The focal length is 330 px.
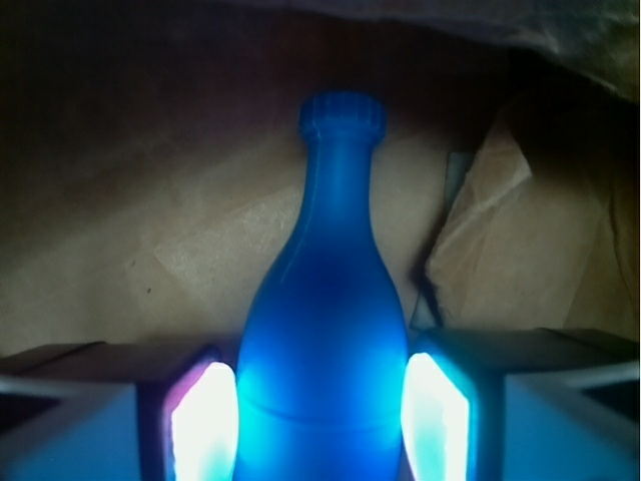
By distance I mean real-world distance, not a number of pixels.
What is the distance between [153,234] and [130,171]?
0.016 m

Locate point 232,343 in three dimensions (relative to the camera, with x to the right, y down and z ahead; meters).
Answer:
(-0.017, 0.023, 0.079)

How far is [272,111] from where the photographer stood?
0.256 ft

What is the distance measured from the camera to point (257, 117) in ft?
0.255

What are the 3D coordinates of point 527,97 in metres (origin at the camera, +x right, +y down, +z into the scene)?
(0.057, -0.038, 0.080)

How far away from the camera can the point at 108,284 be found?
0.075 meters

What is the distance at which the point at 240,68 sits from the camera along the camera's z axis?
0.076m

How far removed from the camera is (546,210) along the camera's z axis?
8.2 centimetres

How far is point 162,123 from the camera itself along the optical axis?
0.076m

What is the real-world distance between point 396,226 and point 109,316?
2.83 inches

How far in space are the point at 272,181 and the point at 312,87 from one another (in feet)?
0.081

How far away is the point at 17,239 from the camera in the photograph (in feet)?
0.239

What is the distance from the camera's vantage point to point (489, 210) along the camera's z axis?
0.080m

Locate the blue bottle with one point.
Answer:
(323,331)

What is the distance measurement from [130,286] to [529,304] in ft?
0.325
